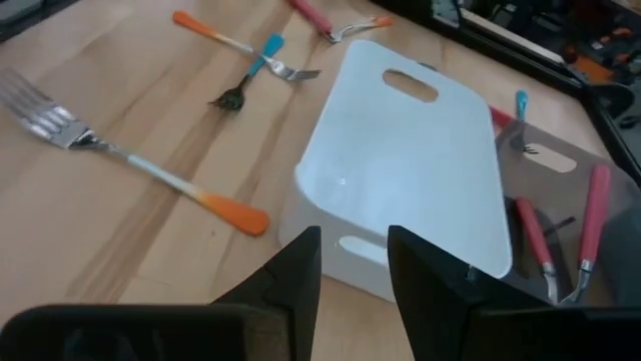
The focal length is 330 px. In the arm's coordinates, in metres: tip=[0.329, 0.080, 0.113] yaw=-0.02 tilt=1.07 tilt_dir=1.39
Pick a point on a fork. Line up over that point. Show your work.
Fork: at (43, 116)
Spot straight below the gripper: (283, 332)
Error right in the picture ≈ -0.186 m
Error up in the picture ≈ 0.125 m
Picture right, in the arm's axes = (cos(yaw), sin(yaw)) = (cos(-0.02), sin(-0.02)) = (1.000, -0.020)
Picture up, in the arm's axes = (-sin(yaw), cos(yaw)) = (0.020, 1.000)
Move = error right × picture right + error up × picture up = -0.186 × (1.000, -0.020) + 0.125 × (0.020, 1.000) = (-0.183, 0.129) m
Goal = tip + move = (0.329, 0.080) + (-0.183, 0.129) = (0.146, 0.209) m
Length of the move = √((-0.183)² + 0.129²) = 0.224 m
Lined up to begin with (within 0.02 m)? 0.224 ≥ 0.02, so no
